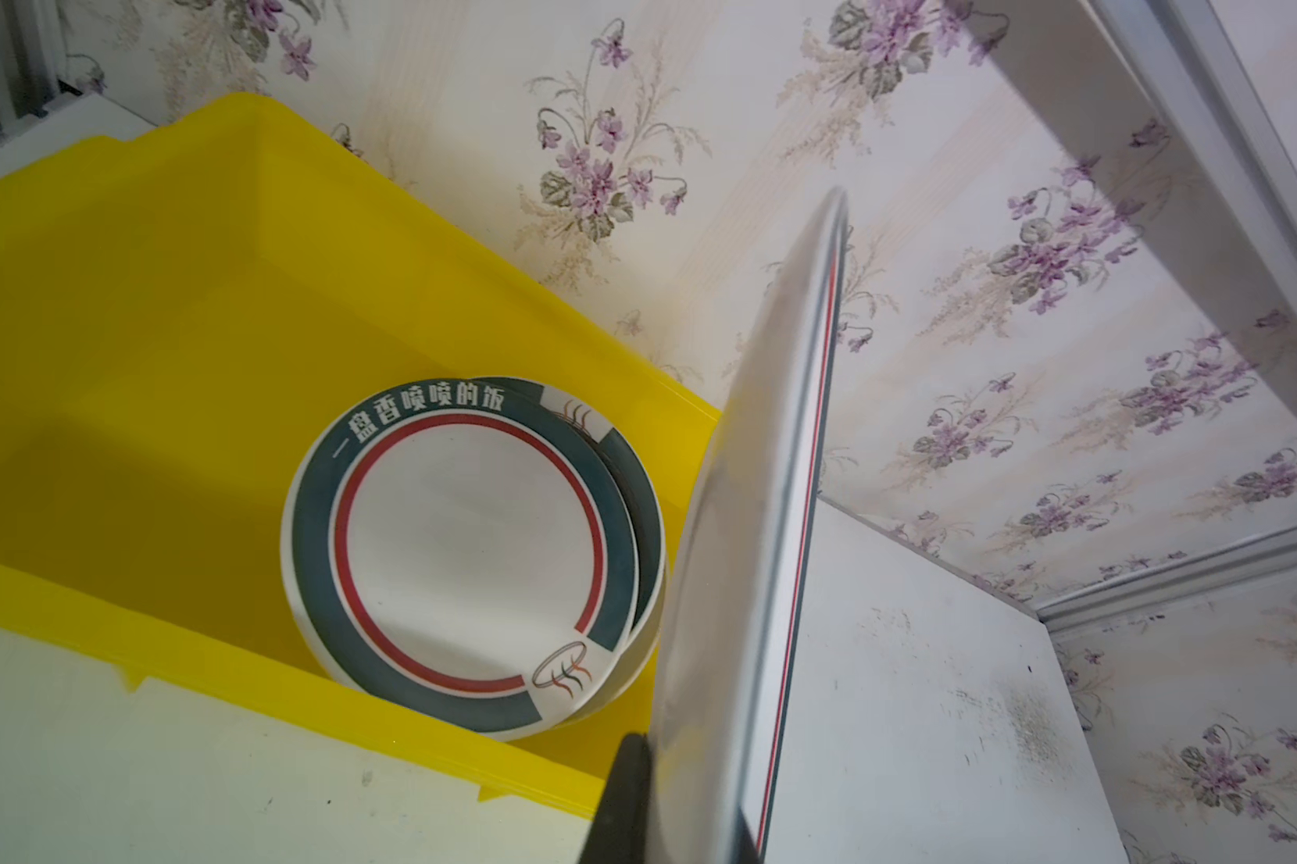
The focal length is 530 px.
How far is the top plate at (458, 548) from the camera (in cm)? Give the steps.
Actual size ≈ 17.5 cm
Edge pixels: (291, 487), (632, 612)
Size in pixels = √((632 − 291)² + (612 − 487)²) = 363 px
Depth = focal length × actual size ÷ size in pixels = 530 × 17.5 ÷ 363 = 25.6 cm
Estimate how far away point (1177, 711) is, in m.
0.68
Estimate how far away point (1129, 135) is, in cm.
36.4
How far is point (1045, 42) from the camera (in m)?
0.33
